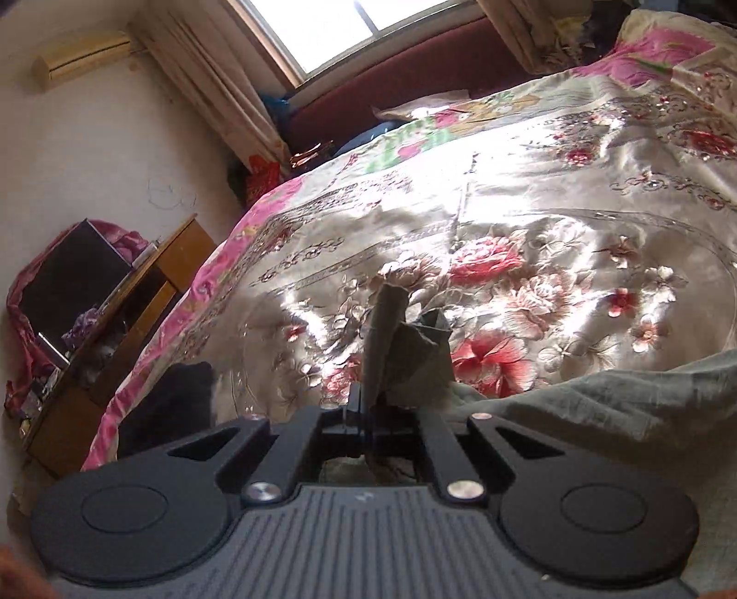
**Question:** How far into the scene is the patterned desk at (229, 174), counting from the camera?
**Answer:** Can't see any patterned desk

**Question:** Can you tell how far the spot at pixel (352, 374) is from the camera?
**Answer:** 36.7 centimeters

**Question:** Does the photo show a wooden desk?
**Answer:** Yep

**Question:** Point to the bedspread, then give the depth in cm.
**Answer:** (529, 194), 43.9 centimeters

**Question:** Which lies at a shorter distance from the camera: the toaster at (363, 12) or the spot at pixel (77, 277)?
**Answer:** Toaster not found

**Question:** Estimate how far from the lens the spot at pixel (140, 302) is.
**Answer:** 132.5 centimeters

